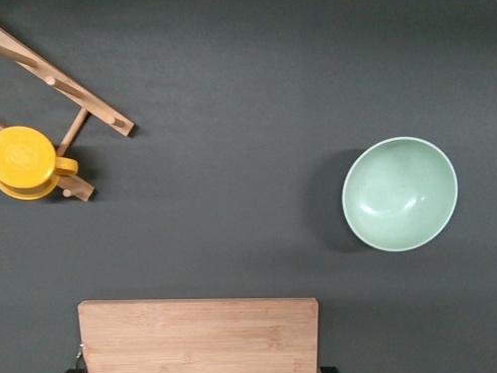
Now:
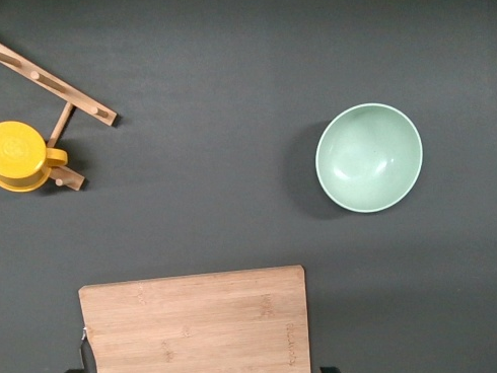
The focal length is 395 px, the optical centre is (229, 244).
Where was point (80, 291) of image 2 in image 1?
[80, 306]
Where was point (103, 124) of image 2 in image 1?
[119, 133]
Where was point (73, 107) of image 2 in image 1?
[88, 114]
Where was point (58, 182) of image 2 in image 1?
[66, 193]
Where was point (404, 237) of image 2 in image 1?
[426, 278]
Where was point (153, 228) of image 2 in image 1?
[162, 247]
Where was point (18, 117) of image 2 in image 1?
[29, 118]
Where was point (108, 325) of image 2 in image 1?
[106, 344]
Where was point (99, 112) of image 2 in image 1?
[116, 121]
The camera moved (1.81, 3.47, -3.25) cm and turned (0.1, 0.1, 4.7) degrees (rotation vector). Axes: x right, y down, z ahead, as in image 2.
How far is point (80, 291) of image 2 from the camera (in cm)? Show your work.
In image 1: (80, 306)
Lens distortion: small
Corrected for the turn = (80, 306) rotated by (-0.1, -0.1, -4.7) degrees = (85, 319)
Disparity in y = 319 − 291 = 28 px
Pixels from centre = 319 − 244 = 75 px
Depth = (focal length × move down − pixels from centre × move ahead) ÷ disparity = (395 × 3.47 − 75 × (-3.25)) ÷ 28 = (1370.65 − (-243.75)) ÷ 28 = 1614.4 ÷ 28 = 57.7 cm
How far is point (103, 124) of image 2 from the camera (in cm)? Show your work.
In image 1: (119, 133)
Lens distortion: small
Corrected for the turn = (119, 133) rotated by (-0.1, -0.1, -4.7) degrees = (110, 143)
Disparity in y = 143 − 124 = 19 px
Pixels from centre = 143 − 244 = -101 px
Depth = (focal length × move down − pixels from centre × move ahead) ÷ disparity = (395 × 3.47 − (-101) × (-3.25)) ÷ 19 = (1370.65 − 328.25) ÷ 19 = 1042.4 ÷ 19 = 54.9 cm
